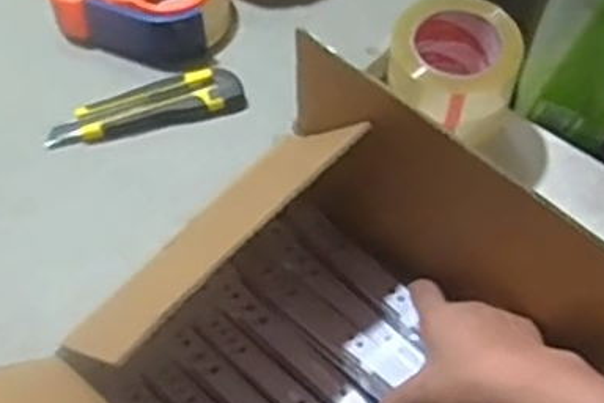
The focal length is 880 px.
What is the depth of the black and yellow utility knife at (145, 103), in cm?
75.3
